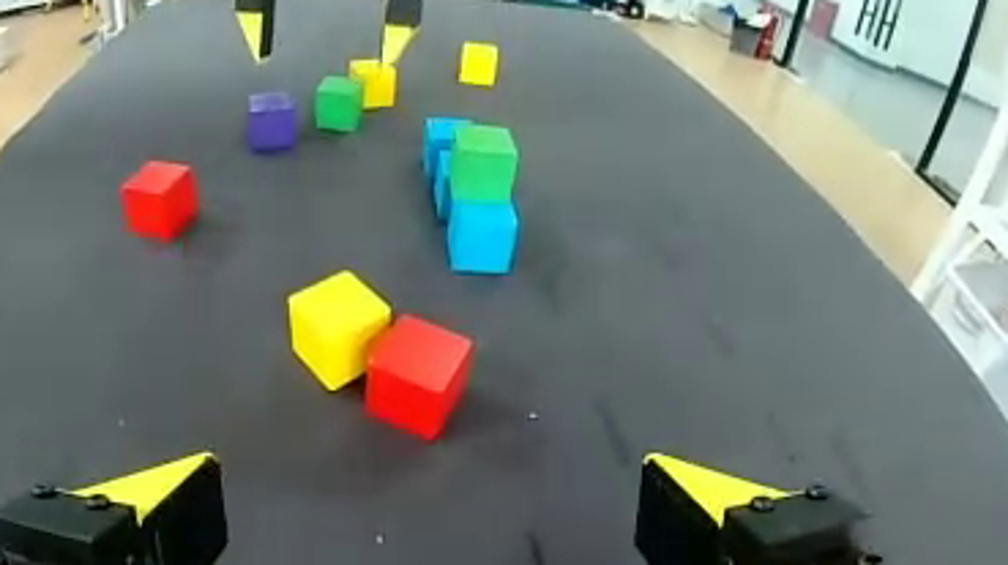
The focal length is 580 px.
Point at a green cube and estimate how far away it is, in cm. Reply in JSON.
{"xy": [484, 156], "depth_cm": 27.6}
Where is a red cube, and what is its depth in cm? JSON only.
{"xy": [419, 364], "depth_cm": 20.3}
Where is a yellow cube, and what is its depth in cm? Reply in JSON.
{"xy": [340, 315], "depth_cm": 21.6}
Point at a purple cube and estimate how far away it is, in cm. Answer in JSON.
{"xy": [274, 124], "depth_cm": 36.1}
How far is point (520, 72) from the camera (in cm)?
54.5
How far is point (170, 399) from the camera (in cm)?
20.9
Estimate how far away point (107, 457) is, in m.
0.18
